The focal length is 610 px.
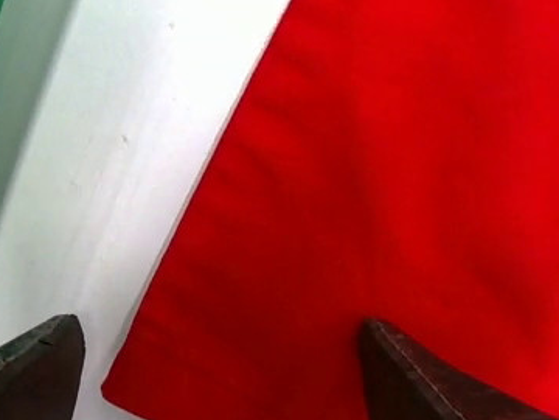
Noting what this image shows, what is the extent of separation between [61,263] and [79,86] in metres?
0.04

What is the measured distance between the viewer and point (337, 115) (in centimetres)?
13.9

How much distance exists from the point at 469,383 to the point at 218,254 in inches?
2.73

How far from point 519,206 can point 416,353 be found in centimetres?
4.6

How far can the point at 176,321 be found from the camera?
6.06 inches

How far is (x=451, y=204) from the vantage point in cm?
14.1

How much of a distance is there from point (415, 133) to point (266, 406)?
79 millimetres

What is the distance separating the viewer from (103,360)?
16.0 centimetres

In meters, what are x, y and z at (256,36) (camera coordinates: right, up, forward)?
(-0.005, 0.038, 0.137)

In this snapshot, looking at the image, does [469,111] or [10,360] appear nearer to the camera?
[10,360]

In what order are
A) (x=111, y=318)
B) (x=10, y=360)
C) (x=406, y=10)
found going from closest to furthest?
(x=10, y=360), (x=406, y=10), (x=111, y=318)

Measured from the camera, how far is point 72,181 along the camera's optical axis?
0.486 feet

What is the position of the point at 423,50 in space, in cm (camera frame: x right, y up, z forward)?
(3.0, 3.3, 13.5)

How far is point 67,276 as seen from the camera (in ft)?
0.51

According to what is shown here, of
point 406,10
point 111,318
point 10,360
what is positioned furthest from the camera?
point 111,318

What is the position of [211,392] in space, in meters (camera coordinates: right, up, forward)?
(-0.018, -0.049, 0.158)

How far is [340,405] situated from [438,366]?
52mm

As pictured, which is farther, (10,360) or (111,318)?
(111,318)

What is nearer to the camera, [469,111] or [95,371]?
[469,111]

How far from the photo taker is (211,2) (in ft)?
0.45

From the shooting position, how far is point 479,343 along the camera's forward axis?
0.15 m

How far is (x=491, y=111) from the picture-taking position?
0.447ft

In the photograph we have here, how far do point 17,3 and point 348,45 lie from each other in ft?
0.25
